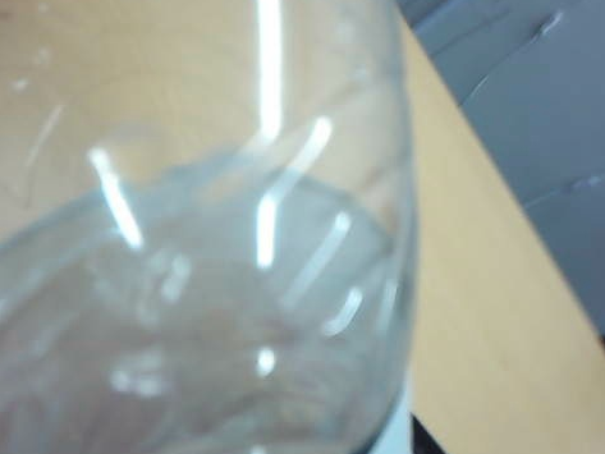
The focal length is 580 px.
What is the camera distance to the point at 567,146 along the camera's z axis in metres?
1.552

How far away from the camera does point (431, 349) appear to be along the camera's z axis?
338mm

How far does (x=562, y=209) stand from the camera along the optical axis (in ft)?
5.246

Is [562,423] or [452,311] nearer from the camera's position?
[452,311]

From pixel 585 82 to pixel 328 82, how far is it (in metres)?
1.339

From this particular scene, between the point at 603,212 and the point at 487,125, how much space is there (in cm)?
37.5

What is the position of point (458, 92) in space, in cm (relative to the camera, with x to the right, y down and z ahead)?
(44.4, -38.3, 165.6)

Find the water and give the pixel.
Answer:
(131, 374)

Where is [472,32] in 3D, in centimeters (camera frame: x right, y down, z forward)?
(46.6, -53.3, 159.0)

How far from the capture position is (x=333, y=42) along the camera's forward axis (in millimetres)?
414

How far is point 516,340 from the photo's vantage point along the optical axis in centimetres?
41.9

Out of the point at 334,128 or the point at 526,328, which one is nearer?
the point at 334,128

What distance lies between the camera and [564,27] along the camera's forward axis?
1.481 m

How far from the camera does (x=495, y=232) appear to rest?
47.6 cm

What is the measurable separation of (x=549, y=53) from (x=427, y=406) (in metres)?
1.437

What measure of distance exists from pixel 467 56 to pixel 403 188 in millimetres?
1359

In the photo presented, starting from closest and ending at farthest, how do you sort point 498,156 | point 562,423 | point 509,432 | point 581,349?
point 509,432 < point 562,423 < point 581,349 < point 498,156

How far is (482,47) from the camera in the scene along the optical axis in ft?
5.211
